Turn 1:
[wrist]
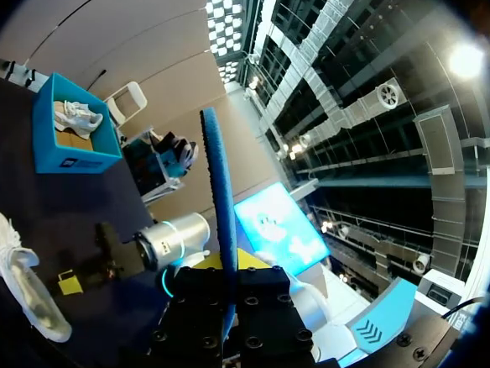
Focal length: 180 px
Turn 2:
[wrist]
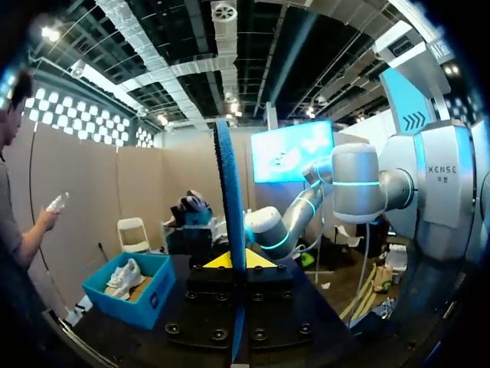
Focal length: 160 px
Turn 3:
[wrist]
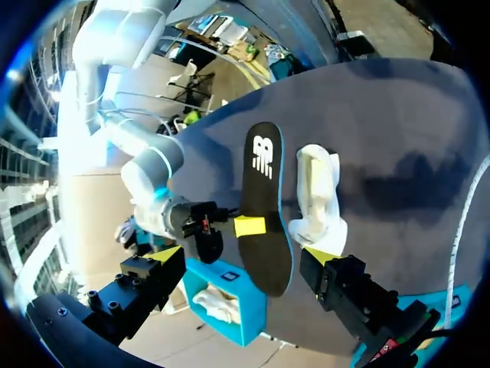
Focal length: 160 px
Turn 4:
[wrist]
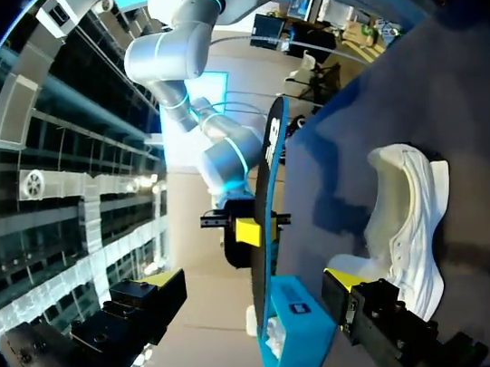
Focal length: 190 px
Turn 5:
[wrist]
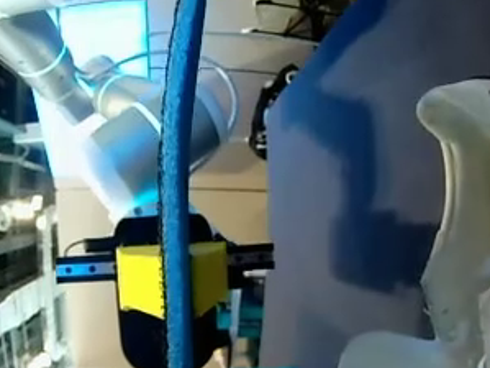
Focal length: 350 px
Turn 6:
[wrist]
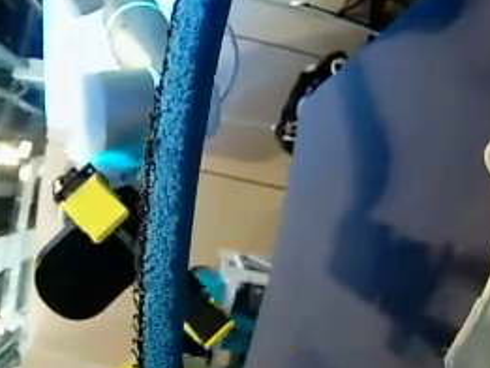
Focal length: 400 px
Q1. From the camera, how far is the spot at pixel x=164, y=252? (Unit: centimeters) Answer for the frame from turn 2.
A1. Somewhere near 242 centimetres.

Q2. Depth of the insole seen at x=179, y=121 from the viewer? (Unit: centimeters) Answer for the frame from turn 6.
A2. I'd say 6 centimetres.

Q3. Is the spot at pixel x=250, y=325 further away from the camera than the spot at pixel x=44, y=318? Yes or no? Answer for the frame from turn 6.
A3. no

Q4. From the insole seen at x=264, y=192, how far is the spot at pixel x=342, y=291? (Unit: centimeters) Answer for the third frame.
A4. That's roughly 17 centimetres.

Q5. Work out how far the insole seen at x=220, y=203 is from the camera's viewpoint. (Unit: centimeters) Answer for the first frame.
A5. 8 centimetres, roughly.

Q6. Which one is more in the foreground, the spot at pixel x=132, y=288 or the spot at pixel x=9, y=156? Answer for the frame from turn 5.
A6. The spot at pixel x=132, y=288, by the look of it.

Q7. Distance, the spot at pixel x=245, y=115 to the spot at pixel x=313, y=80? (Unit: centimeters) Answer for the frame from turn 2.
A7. Looks like 347 centimetres.

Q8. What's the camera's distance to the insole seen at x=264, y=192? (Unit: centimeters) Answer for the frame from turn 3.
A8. 21 centimetres or so.

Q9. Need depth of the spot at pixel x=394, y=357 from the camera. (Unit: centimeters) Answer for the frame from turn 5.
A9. Looks like 16 centimetres.

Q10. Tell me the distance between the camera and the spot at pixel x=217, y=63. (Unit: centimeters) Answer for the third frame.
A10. The spot at pixel x=217, y=63 sits about 181 centimetres away.

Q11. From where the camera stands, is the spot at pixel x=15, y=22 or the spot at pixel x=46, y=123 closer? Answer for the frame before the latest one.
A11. The closer one is the spot at pixel x=15, y=22.

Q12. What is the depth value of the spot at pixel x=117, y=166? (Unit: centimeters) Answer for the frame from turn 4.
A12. Close to 449 centimetres.

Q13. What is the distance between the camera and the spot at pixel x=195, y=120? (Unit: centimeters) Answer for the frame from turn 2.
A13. 632 centimetres.

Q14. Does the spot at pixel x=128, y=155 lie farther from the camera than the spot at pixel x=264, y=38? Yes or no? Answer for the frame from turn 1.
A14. no

